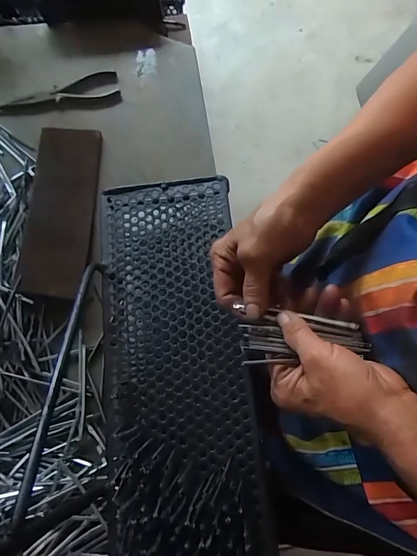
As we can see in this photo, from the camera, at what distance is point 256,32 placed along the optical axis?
1271mm

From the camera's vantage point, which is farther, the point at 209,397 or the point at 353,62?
the point at 353,62

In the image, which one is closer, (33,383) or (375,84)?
(33,383)

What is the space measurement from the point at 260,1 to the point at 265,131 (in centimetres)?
52.4

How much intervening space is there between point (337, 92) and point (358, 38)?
22.6 cm

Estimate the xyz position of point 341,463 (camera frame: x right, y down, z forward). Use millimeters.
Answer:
(140, 195, 394)

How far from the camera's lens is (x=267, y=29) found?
1.274 meters

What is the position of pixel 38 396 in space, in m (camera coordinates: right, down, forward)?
(-0.204, 0.142, 0.448)

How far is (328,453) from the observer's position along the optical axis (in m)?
0.403

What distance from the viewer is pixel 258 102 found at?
1.197m

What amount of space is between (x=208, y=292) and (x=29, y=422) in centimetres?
26.1

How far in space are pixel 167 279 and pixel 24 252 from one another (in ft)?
0.655

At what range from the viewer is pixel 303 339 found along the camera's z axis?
288 millimetres

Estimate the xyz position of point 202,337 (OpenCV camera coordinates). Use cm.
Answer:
(-0.7, 6.1, 38.4)

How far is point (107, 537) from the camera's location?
1.295 feet

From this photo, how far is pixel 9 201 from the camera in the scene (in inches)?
20.45

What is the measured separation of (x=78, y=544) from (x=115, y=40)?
2.271 ft

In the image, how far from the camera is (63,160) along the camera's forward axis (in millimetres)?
525

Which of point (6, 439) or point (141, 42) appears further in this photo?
point (141, 42)

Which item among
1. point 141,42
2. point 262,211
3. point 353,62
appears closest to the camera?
point 262,211

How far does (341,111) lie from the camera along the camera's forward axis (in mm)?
1173

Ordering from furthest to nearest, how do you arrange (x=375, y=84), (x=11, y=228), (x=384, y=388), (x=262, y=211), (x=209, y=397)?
(x=375, y=84) > (x=11, y=228) > (x=209, y=397) > (x=262, y=211) > (x=384, y=388)

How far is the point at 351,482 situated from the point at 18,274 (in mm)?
441
